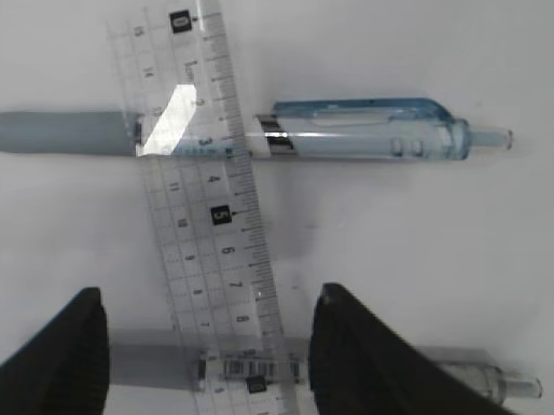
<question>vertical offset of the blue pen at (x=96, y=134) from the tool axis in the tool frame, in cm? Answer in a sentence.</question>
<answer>Go 2.8 cm up.</answer>
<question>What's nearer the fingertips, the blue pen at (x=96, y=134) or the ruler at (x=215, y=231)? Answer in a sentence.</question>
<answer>The ruler, it's closer.</answer>
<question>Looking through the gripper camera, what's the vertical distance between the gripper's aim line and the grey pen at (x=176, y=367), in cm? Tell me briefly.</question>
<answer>3.6 cm down.</answer>
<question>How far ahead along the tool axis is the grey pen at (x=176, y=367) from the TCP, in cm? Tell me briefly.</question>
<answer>Approx. 1.8 cm.</answer>
